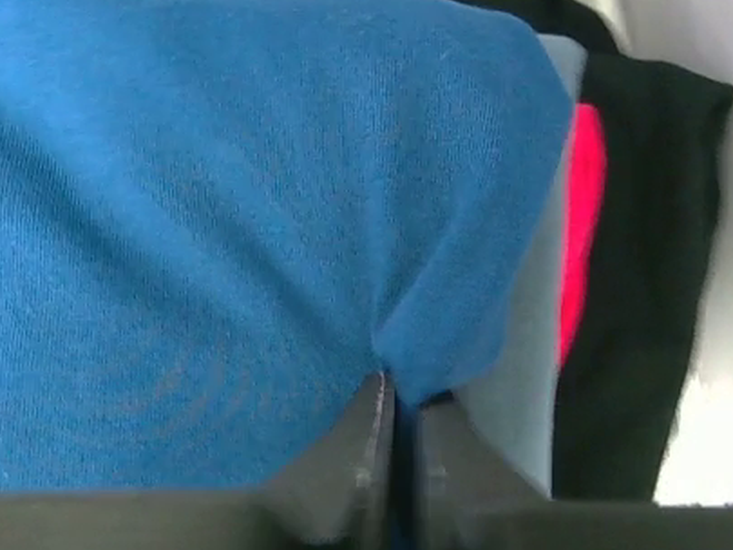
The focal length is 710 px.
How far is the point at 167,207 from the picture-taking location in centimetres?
14.0

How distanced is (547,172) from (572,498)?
0.355ft

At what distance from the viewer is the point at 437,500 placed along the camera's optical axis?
0.260ft

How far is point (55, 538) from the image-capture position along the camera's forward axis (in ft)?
0.112

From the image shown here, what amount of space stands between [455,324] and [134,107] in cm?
7.5

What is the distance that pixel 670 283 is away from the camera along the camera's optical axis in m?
0.206

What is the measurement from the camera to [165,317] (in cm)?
14.0

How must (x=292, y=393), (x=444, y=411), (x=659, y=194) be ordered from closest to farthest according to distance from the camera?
(x=444, y=411)
(x=292, y=393)
(x=659, y=194)

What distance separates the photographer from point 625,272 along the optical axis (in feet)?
0.673

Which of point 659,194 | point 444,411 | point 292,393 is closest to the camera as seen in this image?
point 444,411

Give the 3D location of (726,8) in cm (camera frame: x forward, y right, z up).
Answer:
(18.4, 9.6, 7.1)

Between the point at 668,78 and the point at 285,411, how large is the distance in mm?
152

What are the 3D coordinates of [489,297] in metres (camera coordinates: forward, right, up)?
(0.132, 0.023, -0.004)

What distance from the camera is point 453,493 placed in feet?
0.268

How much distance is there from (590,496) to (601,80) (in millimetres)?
125

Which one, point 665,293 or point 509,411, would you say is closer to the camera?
point 509,411

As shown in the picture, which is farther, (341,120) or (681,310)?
(681,310)

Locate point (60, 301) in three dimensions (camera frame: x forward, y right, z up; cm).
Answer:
(14.1, -5.9, -0.5)

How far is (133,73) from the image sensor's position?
0.466 feet

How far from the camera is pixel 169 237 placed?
140mm

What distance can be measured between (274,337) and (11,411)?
0.052m

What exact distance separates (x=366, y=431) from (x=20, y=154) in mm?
89

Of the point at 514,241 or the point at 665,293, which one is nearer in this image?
the point at 514,241
